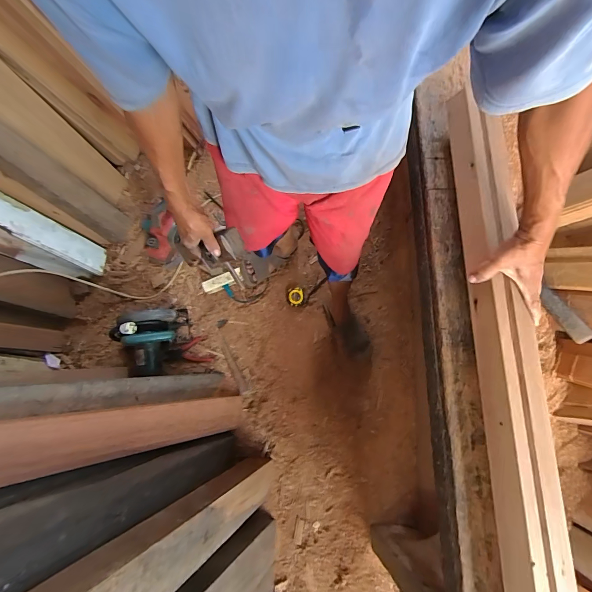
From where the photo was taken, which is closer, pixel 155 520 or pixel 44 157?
pixel 155 520

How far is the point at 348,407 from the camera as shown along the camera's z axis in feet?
3.860

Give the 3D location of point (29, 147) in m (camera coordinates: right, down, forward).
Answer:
(-0.893, -0.498, 1.113)

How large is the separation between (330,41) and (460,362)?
553 mm

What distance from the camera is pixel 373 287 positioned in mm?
1289

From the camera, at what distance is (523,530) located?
1.549 feet

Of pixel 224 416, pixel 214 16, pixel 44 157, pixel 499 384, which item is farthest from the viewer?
pixel 44 157

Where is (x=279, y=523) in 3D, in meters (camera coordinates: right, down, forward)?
(-0.054, 0.723, 1.054)

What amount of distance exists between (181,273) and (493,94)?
1167 millimetres

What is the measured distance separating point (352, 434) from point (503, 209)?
0.856 m

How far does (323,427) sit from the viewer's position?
3.772 feet

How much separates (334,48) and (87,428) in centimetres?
80.7

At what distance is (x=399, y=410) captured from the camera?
46.06 inches

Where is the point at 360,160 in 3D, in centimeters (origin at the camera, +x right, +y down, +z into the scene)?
(11.1, -23.3, 57.2)

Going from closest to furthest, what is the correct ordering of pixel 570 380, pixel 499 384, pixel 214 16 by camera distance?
pixel 214 16
pixel 499 384
pixel 570 380

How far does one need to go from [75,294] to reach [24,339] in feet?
0.706

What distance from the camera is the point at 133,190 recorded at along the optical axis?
4.656ft

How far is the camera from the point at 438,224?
676mm

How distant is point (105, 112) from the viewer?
4.513ft

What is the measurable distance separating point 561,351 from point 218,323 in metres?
1.039

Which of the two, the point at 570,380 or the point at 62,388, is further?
the point at 570,380

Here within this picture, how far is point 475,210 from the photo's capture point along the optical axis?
599 mm

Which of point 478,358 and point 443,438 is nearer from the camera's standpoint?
point 478,358
